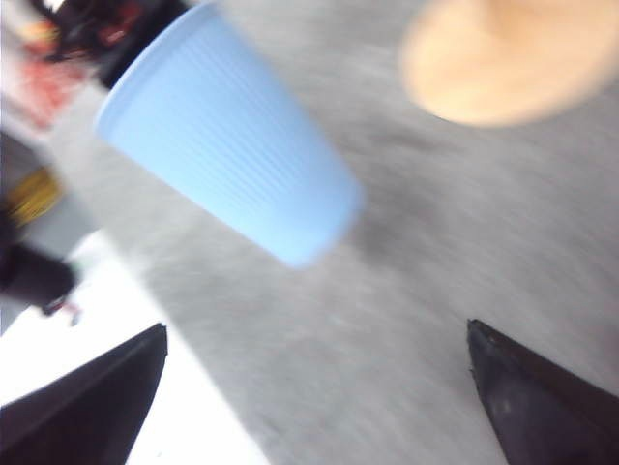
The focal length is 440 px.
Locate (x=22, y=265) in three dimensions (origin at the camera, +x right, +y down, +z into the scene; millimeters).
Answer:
(-293, 34, 436)

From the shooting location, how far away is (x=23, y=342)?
47.7 cm

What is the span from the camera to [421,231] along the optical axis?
285 millimetres

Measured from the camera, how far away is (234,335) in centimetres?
32.5

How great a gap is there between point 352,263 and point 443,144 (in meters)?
0.105

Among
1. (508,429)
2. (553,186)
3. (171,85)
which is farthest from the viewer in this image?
(553,186)

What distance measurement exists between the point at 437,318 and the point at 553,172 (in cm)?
10.9

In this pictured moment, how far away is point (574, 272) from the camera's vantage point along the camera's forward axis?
0.226 metres

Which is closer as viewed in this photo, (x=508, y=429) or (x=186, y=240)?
(x=508, y=429)

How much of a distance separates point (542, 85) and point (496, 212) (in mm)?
87

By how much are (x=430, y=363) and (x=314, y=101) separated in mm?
268

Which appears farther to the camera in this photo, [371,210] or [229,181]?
[371,210]

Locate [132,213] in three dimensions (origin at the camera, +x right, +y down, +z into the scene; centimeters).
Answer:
(-20.6, -2.0, 48.9)

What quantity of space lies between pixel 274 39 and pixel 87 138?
345mm

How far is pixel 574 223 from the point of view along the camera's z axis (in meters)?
0.237

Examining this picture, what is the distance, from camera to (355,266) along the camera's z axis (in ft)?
0.977

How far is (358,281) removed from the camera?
0.955 ft

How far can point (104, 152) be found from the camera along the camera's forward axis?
2.000ft

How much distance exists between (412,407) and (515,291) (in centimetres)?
8.3

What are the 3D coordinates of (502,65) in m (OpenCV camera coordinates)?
(0.124, -0.112, 0.296)

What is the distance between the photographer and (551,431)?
0.282 feet

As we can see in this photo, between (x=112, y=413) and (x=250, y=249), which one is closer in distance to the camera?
(x=112, y=413)

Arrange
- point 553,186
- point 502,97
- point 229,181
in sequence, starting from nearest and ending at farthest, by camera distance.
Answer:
point 229,181 → point 553,186 → point 502,97
